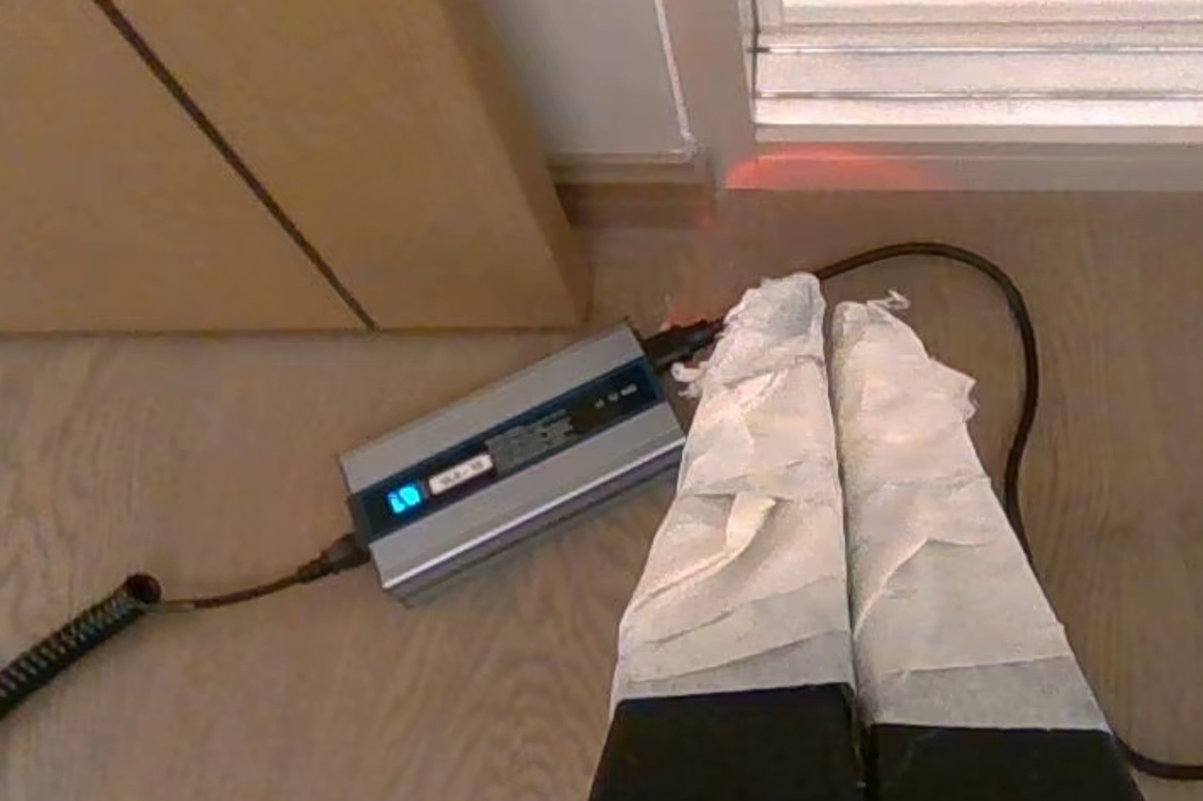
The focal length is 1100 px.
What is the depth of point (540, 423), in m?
0.761
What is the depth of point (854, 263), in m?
0.843
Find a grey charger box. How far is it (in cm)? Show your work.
Pixel: (567, 433)
Edge pixels: (361, 537), (663, 394)
Span in the image = √((663 − 361)² + (537 − 394)²) = 334 px
Actual span ≈ 22.3 cm
Distance from the camera = focal length × actual span / span in the image = 1100 × 22.3 / 334 = 73.4 cm
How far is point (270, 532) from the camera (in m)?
0.808
